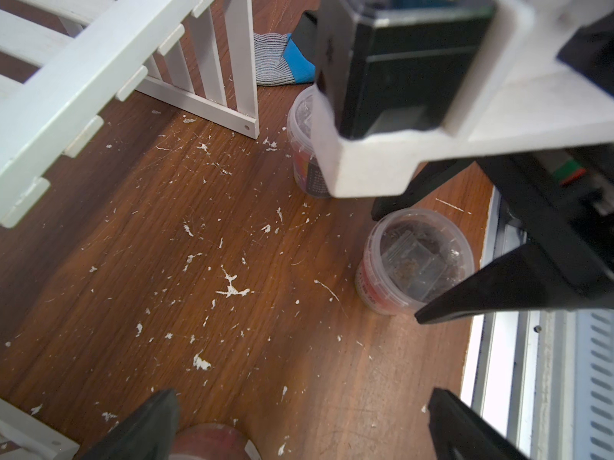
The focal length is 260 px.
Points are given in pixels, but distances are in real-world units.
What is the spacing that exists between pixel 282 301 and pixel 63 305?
17.0cm

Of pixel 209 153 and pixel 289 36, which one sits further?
pixel 289 36

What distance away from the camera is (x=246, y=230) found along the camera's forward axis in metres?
0.234

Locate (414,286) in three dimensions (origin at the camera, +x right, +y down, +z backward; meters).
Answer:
(0.068, 0.034, -0.166)

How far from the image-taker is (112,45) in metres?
0.108

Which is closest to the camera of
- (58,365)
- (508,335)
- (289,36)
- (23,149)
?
(23,149)

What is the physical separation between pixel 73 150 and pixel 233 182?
0.156 metres

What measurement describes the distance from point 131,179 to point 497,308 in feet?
0.939

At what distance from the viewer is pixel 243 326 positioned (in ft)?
0.656

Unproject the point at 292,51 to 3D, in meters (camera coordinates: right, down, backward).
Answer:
(-0.018, -0.193, -0.316)

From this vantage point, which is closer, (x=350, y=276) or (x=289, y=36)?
(x=350, y=276)

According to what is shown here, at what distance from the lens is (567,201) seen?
0.087 meters

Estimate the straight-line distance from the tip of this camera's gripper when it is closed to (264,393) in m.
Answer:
0.111

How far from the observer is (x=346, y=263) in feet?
0.768

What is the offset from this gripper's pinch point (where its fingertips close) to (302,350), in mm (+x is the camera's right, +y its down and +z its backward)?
(1, 32, -108)

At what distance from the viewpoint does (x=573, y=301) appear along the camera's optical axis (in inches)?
3.33

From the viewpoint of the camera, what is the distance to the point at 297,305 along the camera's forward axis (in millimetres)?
213

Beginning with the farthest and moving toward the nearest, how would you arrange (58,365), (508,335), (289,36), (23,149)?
(289,36) → (508,335) → (58,365) → (23,149)

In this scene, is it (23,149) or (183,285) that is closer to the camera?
(23,149)

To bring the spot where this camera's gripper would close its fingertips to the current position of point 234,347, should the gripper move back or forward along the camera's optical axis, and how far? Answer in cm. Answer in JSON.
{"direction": "forward", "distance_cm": 10.1}

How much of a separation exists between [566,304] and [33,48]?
23.4 centimetres

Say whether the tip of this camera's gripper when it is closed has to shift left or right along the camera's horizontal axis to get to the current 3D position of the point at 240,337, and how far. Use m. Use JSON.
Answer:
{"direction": "left", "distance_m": 0.048}

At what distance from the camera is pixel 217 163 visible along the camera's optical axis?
25.9 cm

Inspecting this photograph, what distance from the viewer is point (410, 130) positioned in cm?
6.4

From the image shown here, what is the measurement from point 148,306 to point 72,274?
6.8 cm

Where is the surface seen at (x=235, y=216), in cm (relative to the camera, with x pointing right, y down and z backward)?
(-6.7, -1.0, -23.8)

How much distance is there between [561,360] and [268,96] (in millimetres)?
368
